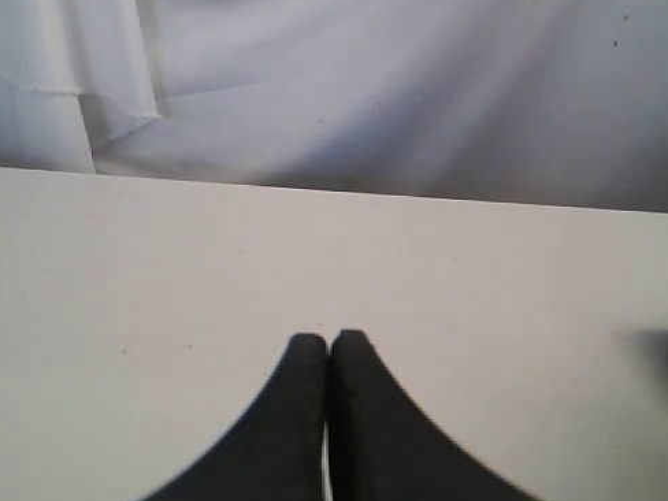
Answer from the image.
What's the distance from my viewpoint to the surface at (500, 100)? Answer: 0.735 m
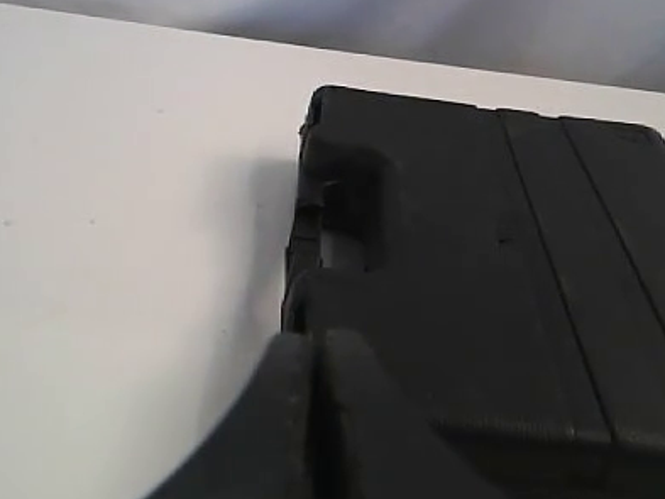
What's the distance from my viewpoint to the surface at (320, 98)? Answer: 0.461 m
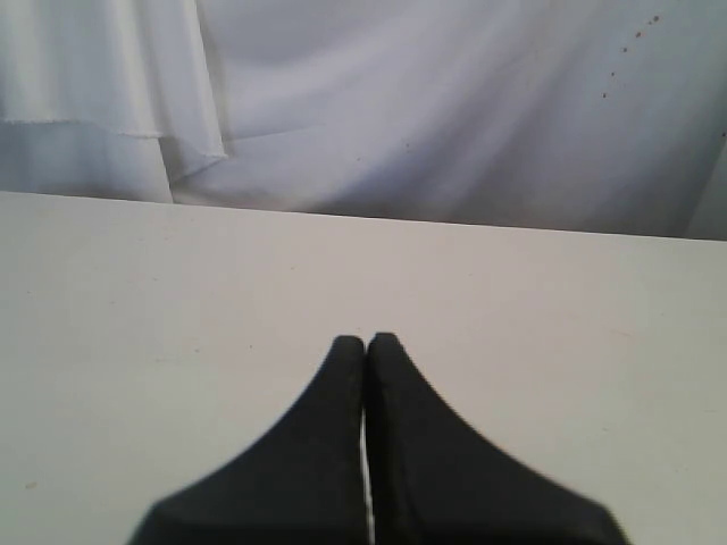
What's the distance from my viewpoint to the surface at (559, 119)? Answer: 0.724 m
